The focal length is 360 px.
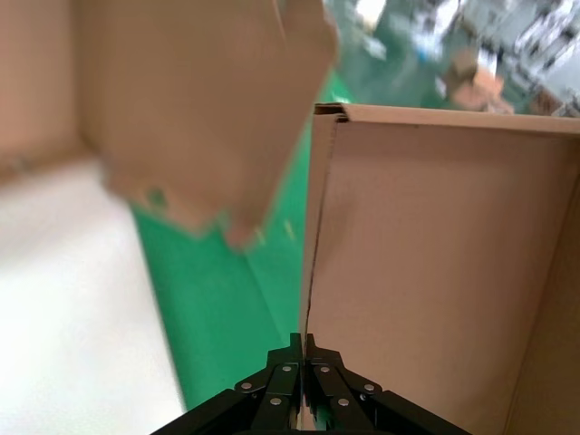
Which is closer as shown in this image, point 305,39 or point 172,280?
point 305,39

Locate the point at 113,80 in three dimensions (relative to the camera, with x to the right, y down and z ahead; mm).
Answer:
(-188, -147, 371)

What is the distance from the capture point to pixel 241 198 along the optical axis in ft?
1.388

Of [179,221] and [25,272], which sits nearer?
[25,272]

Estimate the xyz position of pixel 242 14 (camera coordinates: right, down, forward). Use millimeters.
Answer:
(-41, -172, 295)

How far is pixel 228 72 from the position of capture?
32.8cm

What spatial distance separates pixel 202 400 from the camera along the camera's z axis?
13.15 inches

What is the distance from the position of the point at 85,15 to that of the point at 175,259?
0.262m

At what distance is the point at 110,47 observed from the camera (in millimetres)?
350

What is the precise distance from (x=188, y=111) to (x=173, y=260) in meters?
0.165

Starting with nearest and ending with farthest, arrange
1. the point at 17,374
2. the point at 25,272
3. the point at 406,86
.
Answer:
the point at 17,374
the point at 25,272
the point at 406,86

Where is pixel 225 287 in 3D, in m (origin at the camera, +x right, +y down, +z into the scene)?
(-0.078, 0.079, 0.414)

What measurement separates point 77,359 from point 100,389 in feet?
0.108

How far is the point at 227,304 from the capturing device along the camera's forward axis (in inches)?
15.85

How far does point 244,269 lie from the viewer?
17.34 inches

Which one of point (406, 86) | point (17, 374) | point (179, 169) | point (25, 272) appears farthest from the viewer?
point (406, 86)

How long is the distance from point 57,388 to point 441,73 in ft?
11.787

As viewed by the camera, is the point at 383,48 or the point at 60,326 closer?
the point at 60,326

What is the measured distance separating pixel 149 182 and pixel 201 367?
0.229 meters

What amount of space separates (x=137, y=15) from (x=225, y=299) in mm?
297

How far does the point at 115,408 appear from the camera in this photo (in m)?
0.298

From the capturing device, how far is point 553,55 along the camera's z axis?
3.572 m

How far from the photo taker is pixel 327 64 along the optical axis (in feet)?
1.053
